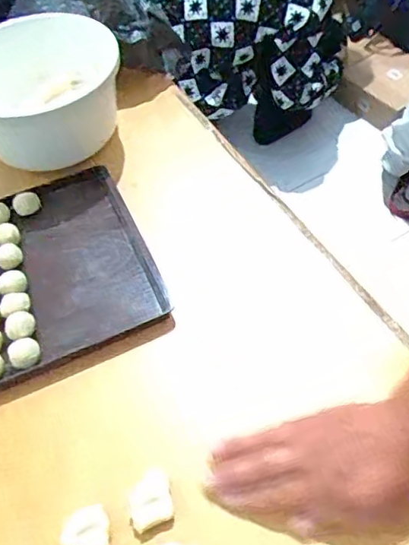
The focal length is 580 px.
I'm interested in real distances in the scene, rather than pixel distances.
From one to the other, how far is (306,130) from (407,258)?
1.622 ft

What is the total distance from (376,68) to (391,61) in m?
0.067

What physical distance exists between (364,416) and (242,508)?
4.91 inches

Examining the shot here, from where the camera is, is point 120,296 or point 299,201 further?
point 299,201

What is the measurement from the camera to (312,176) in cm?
170.5

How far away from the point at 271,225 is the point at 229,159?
0.132 metres

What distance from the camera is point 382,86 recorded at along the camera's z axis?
1.833 metres

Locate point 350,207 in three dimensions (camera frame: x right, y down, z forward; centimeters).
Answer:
(42.3, -18.9, 167.9)

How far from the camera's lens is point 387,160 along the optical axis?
1549 millimetres

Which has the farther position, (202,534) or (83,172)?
(83,172)

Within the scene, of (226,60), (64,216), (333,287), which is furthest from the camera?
(226,60)

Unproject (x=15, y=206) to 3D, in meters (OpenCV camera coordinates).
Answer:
(-0.229, -0.080, 0.696)

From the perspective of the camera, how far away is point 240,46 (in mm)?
1398

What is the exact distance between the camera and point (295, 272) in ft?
2.995

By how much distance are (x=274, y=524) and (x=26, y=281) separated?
348 mm

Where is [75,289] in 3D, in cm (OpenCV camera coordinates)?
(-14.0, 1.8, 63.4)

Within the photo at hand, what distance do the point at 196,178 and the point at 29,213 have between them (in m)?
0.231

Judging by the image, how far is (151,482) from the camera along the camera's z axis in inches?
20.12

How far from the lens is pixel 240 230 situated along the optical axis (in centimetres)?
85.9

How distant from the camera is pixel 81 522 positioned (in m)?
0.490

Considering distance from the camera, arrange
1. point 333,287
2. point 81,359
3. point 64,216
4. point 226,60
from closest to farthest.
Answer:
point 81,359 < point 64,216 < point 333,287 < point 226,60

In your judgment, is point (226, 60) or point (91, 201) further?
point (226, 60)

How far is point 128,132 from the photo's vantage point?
74.3 cm
